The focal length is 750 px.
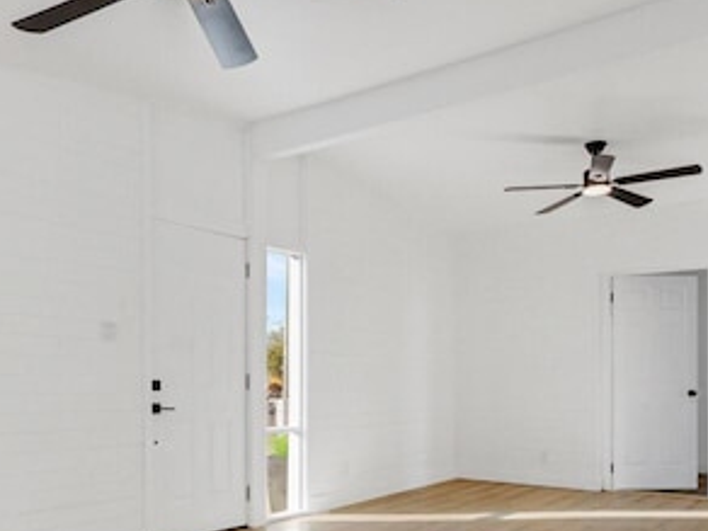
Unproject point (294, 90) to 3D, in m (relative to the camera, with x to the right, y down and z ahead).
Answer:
(-0.40, -1.07, 4.91)

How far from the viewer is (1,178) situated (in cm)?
413

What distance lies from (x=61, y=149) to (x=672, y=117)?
156 inches

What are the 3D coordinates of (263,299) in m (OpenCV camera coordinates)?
(-0.70, 0.27, 5.69)

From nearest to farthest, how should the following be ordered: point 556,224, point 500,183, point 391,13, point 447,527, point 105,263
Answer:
point 391,13 → point 105,263 → point 447,527 → point 500,183 → point 556,224

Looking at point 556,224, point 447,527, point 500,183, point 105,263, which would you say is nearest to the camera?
point 105,263

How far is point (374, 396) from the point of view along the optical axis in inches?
276

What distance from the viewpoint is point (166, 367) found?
16.2 feet

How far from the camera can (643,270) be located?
7.72 metres

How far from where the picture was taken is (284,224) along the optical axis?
6157 mm

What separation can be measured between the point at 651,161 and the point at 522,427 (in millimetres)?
3084

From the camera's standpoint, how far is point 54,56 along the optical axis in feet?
13.6

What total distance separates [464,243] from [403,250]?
125cm

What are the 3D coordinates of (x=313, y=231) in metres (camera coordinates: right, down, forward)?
(-0.36, -0.27, 6.45)

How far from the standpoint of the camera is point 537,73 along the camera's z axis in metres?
4.27

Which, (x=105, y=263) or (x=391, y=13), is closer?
(x=391, y=13)

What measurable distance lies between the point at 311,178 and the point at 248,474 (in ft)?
8.33

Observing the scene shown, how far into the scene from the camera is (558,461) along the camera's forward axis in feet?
25.7

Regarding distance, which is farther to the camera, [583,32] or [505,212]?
[505,212]

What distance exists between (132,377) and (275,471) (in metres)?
2.00

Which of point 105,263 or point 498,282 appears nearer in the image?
point 105,263

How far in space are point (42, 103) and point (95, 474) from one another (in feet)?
7.29

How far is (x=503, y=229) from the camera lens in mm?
8433
